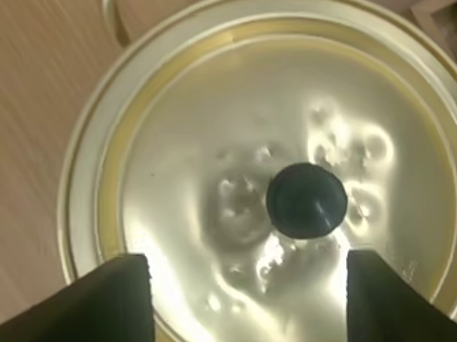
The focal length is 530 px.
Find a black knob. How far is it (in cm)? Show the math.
Position in the image: (305, 200)
Edge pixels: (269, 213), (344, 188)
Apparent span = sqrt((344 - 269)^2 + (213 - 188)^2) = 79 px
Real span ≈ 2.7 cm
Distance from the camera = focal length * real span / apparent span = 530 * 2.7 / 79 = 18.1 cm
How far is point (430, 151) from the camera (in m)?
0.22
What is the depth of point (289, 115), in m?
0.21
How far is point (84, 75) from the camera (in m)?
0.27
